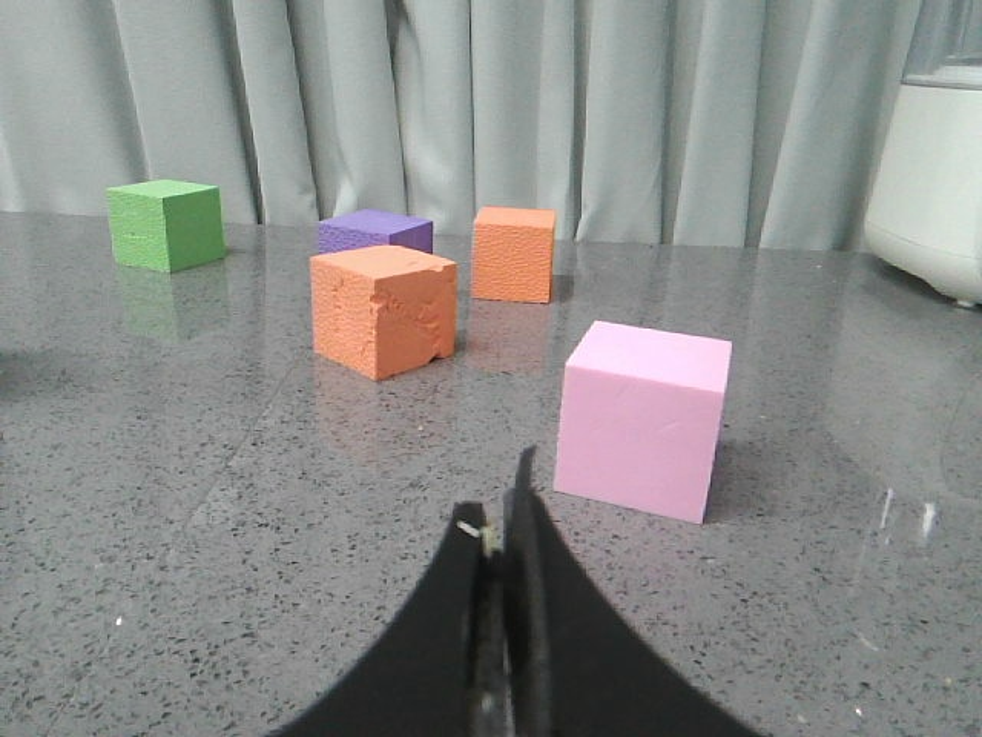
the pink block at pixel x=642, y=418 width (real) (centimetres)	6
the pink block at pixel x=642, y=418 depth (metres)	0.30
